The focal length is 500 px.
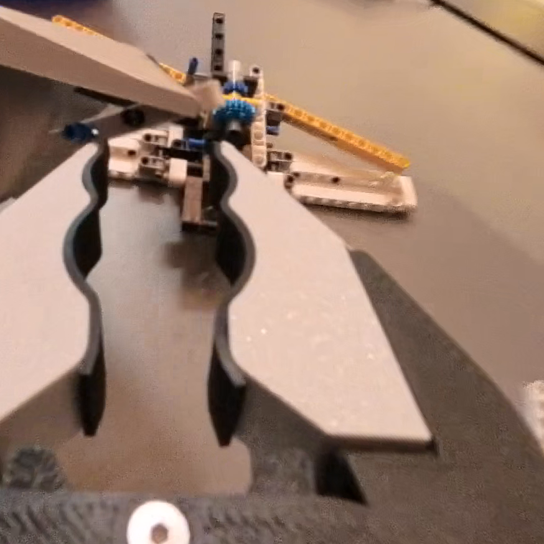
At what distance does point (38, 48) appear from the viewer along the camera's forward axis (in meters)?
0.12

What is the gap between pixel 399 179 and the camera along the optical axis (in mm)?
316

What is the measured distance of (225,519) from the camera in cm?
5.6

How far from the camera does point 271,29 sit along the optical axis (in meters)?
0.40

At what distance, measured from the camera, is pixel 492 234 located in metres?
0.33

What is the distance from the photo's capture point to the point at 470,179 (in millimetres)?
350

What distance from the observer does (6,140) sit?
133 mm

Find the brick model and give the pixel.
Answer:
(249,140)

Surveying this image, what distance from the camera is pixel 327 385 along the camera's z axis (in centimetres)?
7.6

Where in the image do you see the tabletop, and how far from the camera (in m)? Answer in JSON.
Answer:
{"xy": [469, 109], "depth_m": 0.398}
